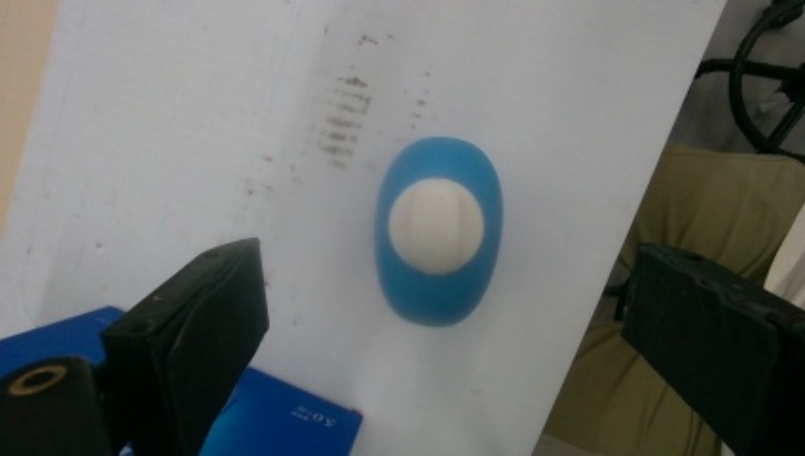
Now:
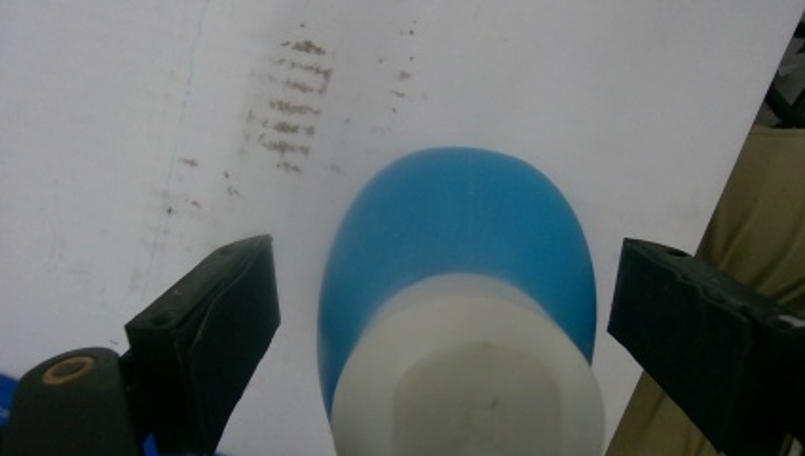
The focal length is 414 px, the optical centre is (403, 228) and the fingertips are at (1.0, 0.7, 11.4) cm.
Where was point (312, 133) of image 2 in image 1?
[355, 141]
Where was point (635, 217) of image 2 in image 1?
[581, 206]
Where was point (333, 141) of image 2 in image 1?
[369, 147]
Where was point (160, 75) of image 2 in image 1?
[251, 97]
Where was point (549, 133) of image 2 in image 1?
[521, 145]
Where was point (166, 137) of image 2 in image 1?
[251, 140]
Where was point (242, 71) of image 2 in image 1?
[308, 96]
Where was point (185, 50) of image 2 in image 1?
[270, 81]
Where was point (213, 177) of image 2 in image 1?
[283, 169]
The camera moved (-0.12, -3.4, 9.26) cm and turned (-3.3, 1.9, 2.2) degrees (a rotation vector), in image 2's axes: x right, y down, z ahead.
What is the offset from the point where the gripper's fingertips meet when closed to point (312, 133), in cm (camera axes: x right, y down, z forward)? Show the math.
In image 1: (355, 141)
Lens distortion: small
With the camera's turn undone = (355, 141) rotated by (3.3, -1.9, -2.2) degrees = (336, 118)
Disparity in x = 336 - 312 = 24 px
Pixels from centre = 336 - 403 = -67 px
Depth = (focal length × move right - pixels from centre × move ahead) / disparity = (414 × (-0.12) - (-67) × 9.26) / 24 = (-49.68 - (-620.42)) / 24 = 570.74 / 24 = 23.8 cm
Right of the camera = (x - centre x) × depth / focal length = (312 - 403) × 23.8 / 414 = -5.2 cm
Down from the camera = (y - centre y) × depth / focal length = (133 - 228) × 23.8 / 414 = -5.5 cm
From the fingertips = (right, down, depth) - fingertips = (-5.2, -5.5, 23.8) - (1.0, 0.7, 11.4) = (-6.2, -6.2, 12.4) cm
Between the fingers? no
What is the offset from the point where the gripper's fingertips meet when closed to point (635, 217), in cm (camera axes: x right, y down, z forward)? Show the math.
In image 1: (581, 206)
Lens distortion: small
With the camera's turn undone = (581, 206) rotated by (3.3, -1.9, -2.2) degrees = (564, 176)
Disparity in x = 564 - 635 = -71 px
Pixels from centre = 564 - 403 = 161 px
Depth = (focal length × move right - pixels from centre × move ahead) / disparity = (414 × (-0.12) - 161 × 9.26) / (-71) = (-49.68 - 1490.86) / (-71) = -1540.54 / (-71) = 21.7 cm
Right of the camera = (x - centre x) × depth / focal length = (635 - 403) × 21.7 / 414 = 12.2 cm
Down from the camera = (y - centre y) × depth / focal length = (217 - 228) × 21.7 / 414 = -0.6 cm
From the fingertips = (right, down, depth) - fingertips = (12.2, -0.6, 21.7) - (1.0, 0.7, 11.4) = (11.2, -1.3, 10.3) cm
Between the fingers? no
